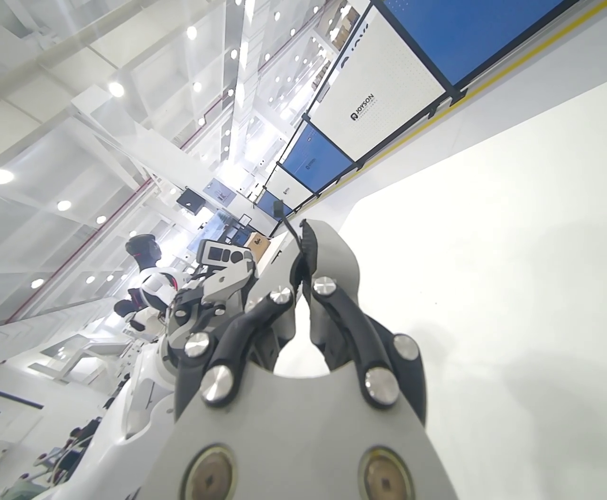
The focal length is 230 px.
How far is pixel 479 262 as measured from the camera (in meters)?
0.25

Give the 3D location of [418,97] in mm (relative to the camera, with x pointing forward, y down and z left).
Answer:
(2145, -1405, -1113)

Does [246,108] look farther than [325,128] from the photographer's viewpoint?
Yes

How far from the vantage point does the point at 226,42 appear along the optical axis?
5.04m

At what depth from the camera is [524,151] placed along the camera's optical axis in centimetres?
29.3

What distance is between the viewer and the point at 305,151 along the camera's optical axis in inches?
133.36

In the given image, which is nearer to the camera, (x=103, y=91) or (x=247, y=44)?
(x=103, y=91)

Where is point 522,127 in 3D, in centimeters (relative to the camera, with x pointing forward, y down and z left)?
(32.0, -16.5, -32.2)

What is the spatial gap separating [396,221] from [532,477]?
1.198ft

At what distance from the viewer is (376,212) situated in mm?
534

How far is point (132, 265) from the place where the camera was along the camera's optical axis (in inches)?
251.90

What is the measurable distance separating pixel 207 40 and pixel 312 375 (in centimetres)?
680.0

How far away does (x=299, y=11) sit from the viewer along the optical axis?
5.31 m

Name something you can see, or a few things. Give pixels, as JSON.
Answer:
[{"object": "zip tie", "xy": [278, 208]}]

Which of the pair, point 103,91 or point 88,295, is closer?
point 103,91

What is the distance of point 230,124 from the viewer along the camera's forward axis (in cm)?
609.5

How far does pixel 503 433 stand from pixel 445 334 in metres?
0.09

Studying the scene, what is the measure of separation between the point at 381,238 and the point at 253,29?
21.311ft
